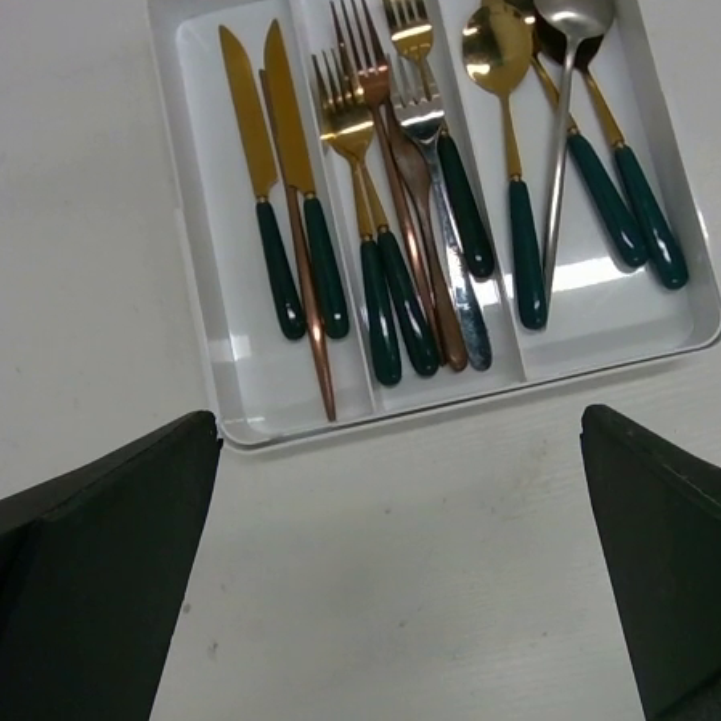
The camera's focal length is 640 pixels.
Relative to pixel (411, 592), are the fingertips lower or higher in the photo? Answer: The fingertips are higher in the photo.
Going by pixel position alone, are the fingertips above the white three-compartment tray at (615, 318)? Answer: No.
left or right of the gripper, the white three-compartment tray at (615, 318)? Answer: Right, no doubt.
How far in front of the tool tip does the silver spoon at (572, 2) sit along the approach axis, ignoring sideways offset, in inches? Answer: Approx. 11.4 inches.
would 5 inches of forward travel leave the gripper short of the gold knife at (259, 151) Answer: yes
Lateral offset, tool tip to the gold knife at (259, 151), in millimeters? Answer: Probably 88 millimeters left.
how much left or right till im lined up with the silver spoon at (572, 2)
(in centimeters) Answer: 9.1 centimeters right or so.
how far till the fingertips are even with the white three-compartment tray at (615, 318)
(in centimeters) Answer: That'd be 15.4 centimeters.
